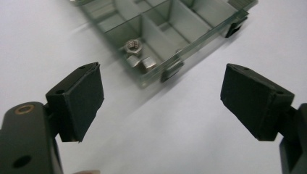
How much distance lies between the black latch near (171,72) and point (103,146), point to point?
Options: 17.1 cm | 28.7 cm | 10.2 cm
Answer:
10.2 cm
Camera-to-box near (170,33) range?
Options: 43.8 cm | 22.2 cm
Answer:
22.2 cm
What margin of depth does point (95,12) have over the black latch near (171,72)?
Options: 2.7 cm | 5.7 cm | 3.9 cm | 8.3 cm
Answer:
5.7 cm
Could you check if point (271,89) is closer to the camera than 10 cm?
Options: Yes | No
Answer:
Yes
